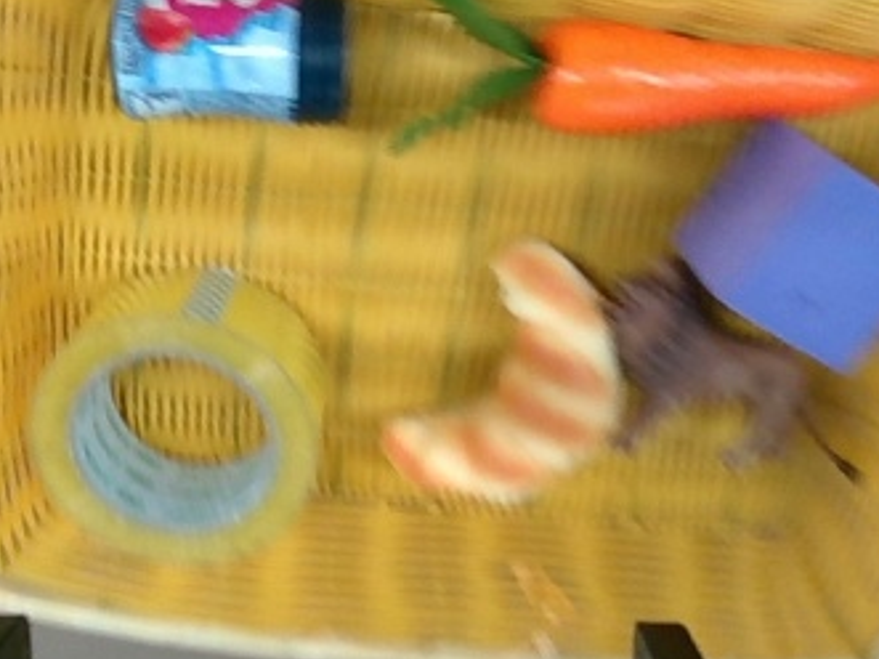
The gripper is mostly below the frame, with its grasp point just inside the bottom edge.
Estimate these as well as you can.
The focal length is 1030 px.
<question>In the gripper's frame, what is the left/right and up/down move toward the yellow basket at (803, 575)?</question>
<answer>The alignment correction needed for the yellow basket at (803, 575) in the gripper's frame is 0.185 meters to the right and 0.105 meters down.</answer>
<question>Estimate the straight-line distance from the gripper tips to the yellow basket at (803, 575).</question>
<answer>Measured from the fingertips, the yellow basket at (803, 575) is 0.344 meters away.</answer>
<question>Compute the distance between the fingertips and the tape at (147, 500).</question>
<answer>The straight-line distance between the gripper tips and the tape at (147, 500) is 0.277 meters.</answer>
